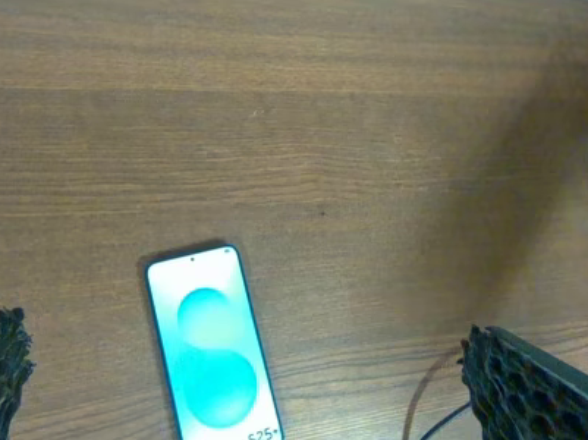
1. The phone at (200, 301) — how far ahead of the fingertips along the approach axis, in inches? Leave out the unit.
8.6
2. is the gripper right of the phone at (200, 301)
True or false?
true
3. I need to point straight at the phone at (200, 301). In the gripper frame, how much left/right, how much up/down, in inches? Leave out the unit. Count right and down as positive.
-1.6, 6.8
